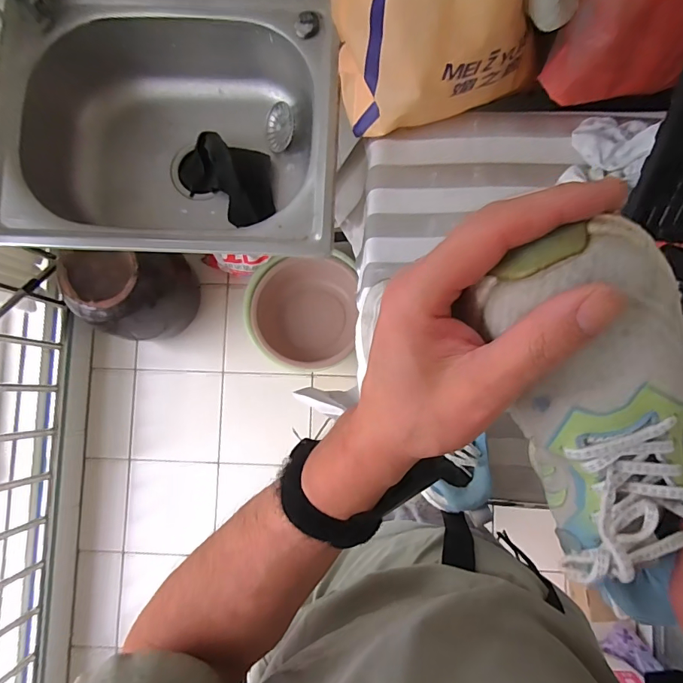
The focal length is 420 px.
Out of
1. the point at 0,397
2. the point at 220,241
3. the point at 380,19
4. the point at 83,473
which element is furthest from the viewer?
the point at 83,473

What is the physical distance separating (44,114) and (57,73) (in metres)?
0.069

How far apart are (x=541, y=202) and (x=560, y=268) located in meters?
0.027

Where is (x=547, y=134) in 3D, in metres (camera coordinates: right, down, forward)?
(0.285, -0.284, 0.591)

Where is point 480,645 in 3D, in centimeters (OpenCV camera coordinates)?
(9.4, 20.7, 27.4)

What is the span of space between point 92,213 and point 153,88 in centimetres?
23.9

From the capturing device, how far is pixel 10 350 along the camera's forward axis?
4.092 feet

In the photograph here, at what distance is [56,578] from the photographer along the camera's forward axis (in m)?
1.305

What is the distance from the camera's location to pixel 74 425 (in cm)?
140.2

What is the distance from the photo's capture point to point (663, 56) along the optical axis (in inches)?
20.27

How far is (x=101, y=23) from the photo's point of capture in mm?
691

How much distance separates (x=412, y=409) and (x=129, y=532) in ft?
5.345

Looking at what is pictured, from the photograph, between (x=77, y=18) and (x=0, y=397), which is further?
(x=0, y=397)

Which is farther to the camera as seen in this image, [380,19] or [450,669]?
[380,19]

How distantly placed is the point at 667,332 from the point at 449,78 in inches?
17.65

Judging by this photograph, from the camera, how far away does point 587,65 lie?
527mm

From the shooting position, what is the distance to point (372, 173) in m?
0.634

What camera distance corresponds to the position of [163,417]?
161.8 cm

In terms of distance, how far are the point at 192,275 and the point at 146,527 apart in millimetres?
956

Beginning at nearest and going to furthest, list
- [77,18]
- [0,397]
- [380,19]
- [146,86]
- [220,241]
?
[380,19] < [220,241] < [77,18] < [146,86] < [0,397]

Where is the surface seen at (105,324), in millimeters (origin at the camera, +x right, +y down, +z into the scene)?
(-651, -43, 1198)

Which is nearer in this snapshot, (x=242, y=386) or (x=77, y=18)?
(x=77, y=18)

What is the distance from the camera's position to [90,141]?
28.82 inches
